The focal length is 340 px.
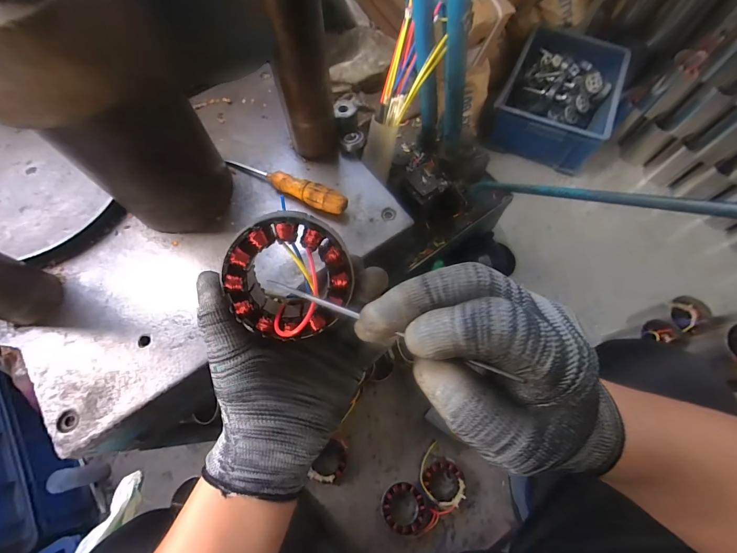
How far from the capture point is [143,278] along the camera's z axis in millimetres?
405

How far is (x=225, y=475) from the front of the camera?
221 mm

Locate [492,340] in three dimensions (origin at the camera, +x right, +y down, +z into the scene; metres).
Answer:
(0.049, 0.025, 0.134)

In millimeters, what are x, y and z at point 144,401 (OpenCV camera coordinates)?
(-237, 132, 356)

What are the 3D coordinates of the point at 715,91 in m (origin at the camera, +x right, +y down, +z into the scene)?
(0.770, -0.411, 0.748)

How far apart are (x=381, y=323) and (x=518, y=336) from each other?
0.201ft

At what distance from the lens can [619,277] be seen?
0.81 metres

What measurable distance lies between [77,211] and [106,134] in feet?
0.64

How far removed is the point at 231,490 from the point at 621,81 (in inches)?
48.17

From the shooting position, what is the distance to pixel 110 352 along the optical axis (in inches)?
14.81

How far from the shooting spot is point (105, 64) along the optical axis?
0.822 feet

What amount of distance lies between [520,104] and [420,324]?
1.08 m

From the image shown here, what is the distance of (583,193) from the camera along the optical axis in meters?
0.35

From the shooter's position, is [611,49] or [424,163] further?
[611,49]

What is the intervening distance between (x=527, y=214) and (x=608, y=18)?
0.67 meters

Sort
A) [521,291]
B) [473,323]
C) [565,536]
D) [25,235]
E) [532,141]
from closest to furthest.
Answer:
[473,323], [521,291], [565,536], [25,235], [532,141]

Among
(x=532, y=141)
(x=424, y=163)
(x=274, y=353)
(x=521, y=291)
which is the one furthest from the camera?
(x=532, y=141)

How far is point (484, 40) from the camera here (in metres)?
0.80

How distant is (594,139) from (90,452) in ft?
3.68

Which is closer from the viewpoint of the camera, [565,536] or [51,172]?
[565,536]

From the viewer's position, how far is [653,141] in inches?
35.25

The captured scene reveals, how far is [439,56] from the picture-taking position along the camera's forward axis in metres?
0.44

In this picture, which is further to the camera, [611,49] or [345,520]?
[611,49]
